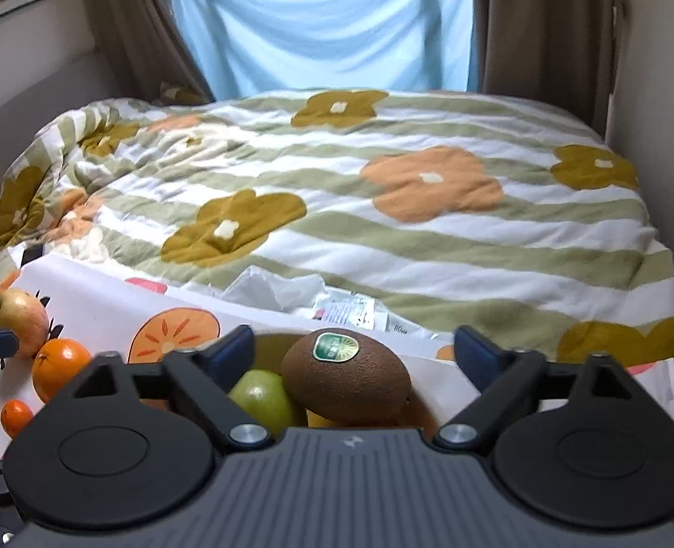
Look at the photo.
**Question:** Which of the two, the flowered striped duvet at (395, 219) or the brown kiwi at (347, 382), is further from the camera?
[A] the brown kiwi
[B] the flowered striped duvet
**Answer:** B

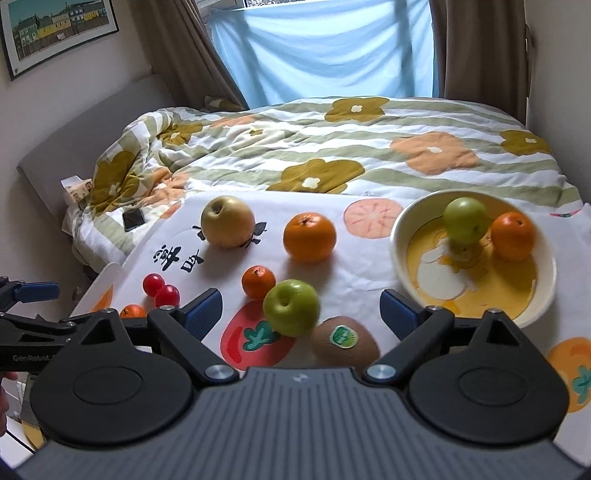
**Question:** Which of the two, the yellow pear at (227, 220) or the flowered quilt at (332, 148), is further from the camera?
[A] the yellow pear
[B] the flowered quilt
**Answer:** B

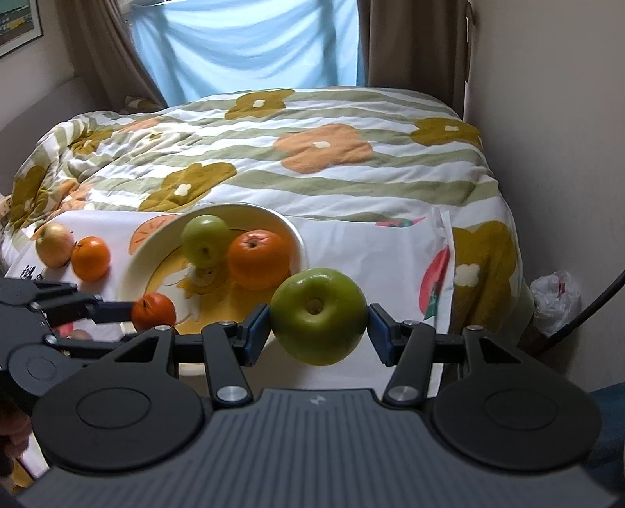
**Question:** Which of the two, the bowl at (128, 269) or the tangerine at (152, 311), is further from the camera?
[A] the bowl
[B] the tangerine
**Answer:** A

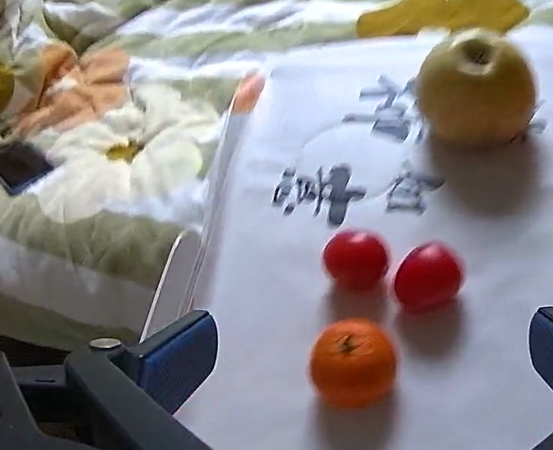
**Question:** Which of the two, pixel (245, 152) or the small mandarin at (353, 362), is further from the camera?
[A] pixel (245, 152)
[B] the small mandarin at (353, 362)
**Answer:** A

